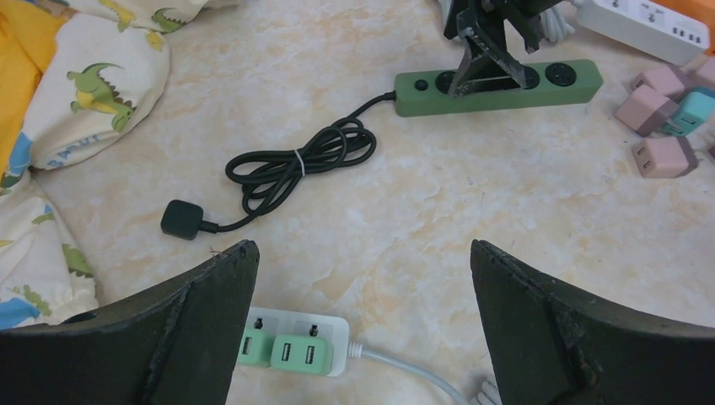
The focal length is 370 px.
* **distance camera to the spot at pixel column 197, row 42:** 52 cm
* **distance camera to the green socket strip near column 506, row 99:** 44 cm
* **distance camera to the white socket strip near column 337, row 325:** 32 cm
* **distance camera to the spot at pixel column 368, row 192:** 41 cm
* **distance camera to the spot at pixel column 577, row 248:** 37 cm
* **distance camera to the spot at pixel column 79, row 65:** 40 cm
